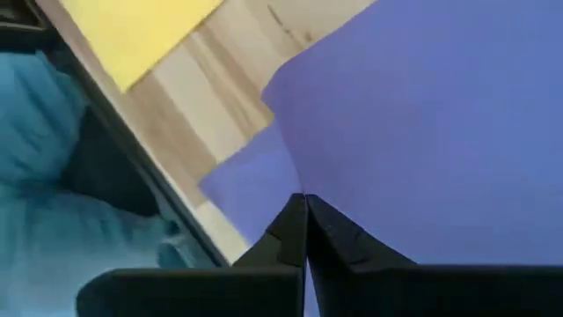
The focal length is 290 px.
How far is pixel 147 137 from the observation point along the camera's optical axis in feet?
0.827

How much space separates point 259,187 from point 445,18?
163 millimetres

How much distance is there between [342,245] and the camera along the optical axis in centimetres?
6.8

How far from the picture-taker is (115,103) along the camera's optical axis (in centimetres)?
25.4

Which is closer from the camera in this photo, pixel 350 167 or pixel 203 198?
pixel 350 167

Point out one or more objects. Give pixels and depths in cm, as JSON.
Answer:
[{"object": "purple sheet", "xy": [422, 132], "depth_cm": 17.7}]

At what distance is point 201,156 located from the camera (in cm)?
23.8

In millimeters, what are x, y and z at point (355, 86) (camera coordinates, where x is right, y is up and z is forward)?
(49, 47, 184)

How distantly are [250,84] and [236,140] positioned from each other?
4.5 cm

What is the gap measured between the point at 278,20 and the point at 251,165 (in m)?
0.105

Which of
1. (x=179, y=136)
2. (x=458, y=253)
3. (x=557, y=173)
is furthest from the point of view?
(x=179, y=136)

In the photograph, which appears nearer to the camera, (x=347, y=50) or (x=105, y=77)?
(x=347, y=50)

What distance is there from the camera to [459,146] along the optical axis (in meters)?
0.173

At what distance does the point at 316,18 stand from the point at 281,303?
18.4cm

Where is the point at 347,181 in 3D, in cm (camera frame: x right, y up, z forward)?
(4.7, -1.5, 20.0)

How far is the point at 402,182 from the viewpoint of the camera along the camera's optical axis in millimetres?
188

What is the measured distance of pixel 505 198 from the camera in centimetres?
17.2

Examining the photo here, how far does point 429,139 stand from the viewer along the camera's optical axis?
0.177 meters
